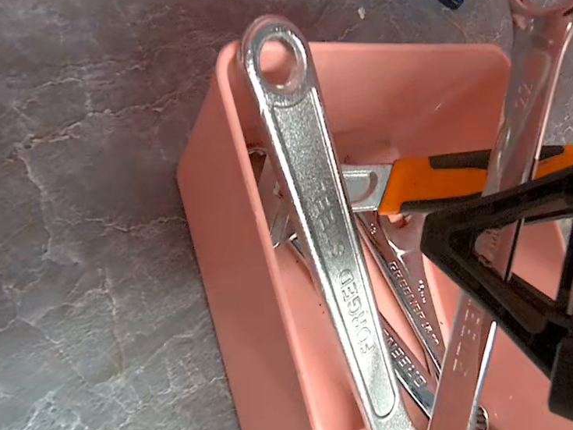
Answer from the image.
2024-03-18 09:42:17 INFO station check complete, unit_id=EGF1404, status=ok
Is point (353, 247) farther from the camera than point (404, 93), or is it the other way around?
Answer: It would be point (404, 93).
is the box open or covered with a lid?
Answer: the box is open, with no lid on it.
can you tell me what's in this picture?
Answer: a pink open box holding several metal wrenches and a tool with an orange and black handle sits on a grey marbled surface, with part of a black gripper at the right.
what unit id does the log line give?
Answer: the unit id in the log line is EGF1404.
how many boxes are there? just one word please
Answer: one
